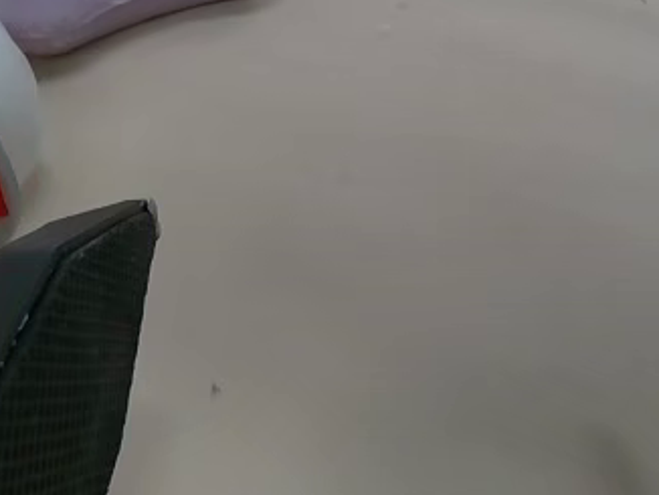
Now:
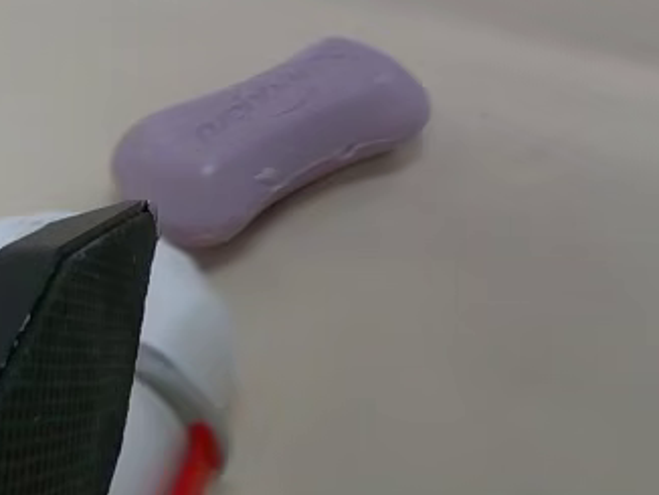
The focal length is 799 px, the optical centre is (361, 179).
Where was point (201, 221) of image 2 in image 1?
[30, 17]
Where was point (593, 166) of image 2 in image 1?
[440, 11]
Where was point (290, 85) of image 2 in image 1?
out of view
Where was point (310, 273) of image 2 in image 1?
[138, 73]
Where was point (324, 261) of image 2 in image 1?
[155, 66]
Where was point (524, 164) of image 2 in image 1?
[373, 6]
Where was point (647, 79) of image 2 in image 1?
out of view
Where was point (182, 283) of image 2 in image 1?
out of view
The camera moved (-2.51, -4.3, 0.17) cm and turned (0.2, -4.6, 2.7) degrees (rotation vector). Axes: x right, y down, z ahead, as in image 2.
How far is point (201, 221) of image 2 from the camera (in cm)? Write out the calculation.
Match in image 1: (30, 17)
Lens distortion: small
Corrected for the turn = (30, 17) rotated by (-0.2, 4.6, -2.7) degrees = (96, 38)
Parallax in y = 38 - 221 = -183 px
Pixels from centre = 38 - 179 = -141 px
Depth = (focal length * move down - pixels from centre * move ahead) / parallax = (799 * (-4.3) - (-141) * 0.17) / (-183) = (-3435.7 - (-23.97)) / (-183) = -3411.73 / (-183) = 18.6 cm
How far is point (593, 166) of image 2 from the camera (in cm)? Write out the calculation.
Match in image 1: (440, 11)
Lens distortion: small
Corrected for the turn = (440, 11) rotated by (-0.2, 4.6, -2.7) degrees = (497, 7)
Parallax in y = 7 - 166 = -159 px
Pixels from centre = 7 - 179 = -172 px
Depth = (focal length * move down - pixels from centre * move ahead) / parallax = (799 * (-4.3) - (-172) * 0.17) / (-159) = (-3435.7 - (-29.24)) / (-159) = -3406.46 / (-159) = 21.4 cm
